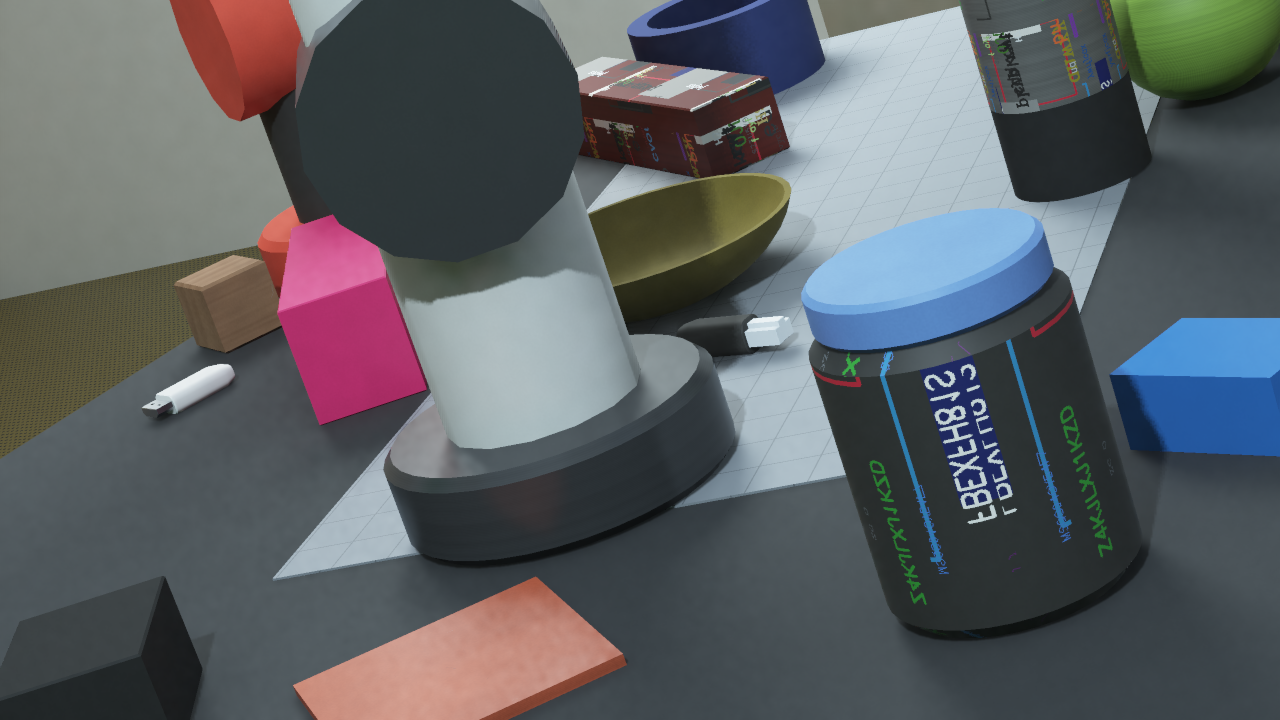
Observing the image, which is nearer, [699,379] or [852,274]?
[852,274]

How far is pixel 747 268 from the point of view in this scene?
1206 millimetres

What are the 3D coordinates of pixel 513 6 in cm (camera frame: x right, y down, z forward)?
(-4.2, -11.7, 93.9)

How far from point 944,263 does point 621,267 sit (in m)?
0.478

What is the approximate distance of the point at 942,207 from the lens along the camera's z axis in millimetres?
1225

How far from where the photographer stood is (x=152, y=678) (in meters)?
0.923

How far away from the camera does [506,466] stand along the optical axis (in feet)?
3.224

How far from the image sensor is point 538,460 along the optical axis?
0.978 m

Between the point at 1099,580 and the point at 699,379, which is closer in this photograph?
the point at 1099,580

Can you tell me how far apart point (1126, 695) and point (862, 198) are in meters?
0.540

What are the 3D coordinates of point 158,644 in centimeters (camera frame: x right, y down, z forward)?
(-16.1, 9.5, 94.4)

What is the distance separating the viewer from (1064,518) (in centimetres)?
80.5

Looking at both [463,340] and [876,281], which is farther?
[463,340]

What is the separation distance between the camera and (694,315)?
1.194 m

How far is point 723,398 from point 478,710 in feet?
0.641

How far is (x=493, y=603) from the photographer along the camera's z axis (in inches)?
37.63

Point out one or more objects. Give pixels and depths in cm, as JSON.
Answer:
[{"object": "bowl", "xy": [685, 235], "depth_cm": 127.5}, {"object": "block", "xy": [345, 323], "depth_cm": 120.5}]

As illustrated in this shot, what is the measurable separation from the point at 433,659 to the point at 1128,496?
240 mm
